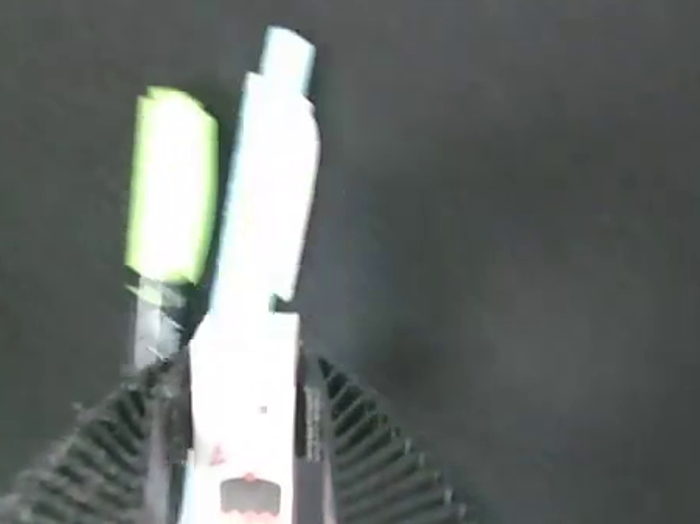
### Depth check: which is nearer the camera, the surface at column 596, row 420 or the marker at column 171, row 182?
marker at column 171, row 182

